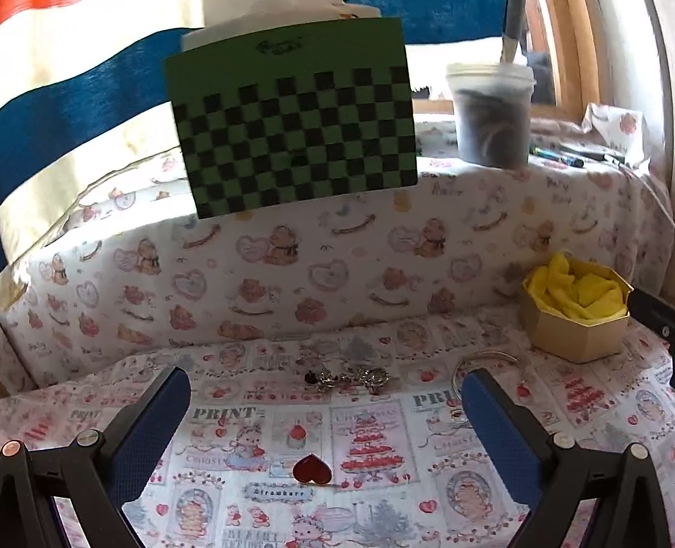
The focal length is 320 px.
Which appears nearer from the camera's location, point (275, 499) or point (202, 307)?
point (275, 499)

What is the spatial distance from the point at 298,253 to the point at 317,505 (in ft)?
0.655

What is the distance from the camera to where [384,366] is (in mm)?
265

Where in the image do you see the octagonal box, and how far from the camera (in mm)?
[575,330], 210 mm

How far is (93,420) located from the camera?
0.731ft

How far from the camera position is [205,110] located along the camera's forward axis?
19.1 cm

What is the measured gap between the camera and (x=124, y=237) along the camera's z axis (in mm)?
255

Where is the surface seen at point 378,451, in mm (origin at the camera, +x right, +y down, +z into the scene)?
(28, 119, 191)

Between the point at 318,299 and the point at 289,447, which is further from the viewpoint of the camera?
the point at 318,299

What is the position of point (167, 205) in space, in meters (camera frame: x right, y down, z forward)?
(-0.176, -0.072, 0.296)

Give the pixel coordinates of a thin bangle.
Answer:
[481, 359]

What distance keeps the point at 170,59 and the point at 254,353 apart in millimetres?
263

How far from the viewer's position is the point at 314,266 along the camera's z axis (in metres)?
0.285

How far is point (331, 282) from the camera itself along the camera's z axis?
0.294 meters

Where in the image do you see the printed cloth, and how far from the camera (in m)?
[241,546], 0.129 m

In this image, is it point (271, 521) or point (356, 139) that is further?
point (356, 139)

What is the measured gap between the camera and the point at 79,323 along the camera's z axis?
0.935 feet

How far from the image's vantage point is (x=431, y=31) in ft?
0.807

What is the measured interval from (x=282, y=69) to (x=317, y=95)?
1.21 inches

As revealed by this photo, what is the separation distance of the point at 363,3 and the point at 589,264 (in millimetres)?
361
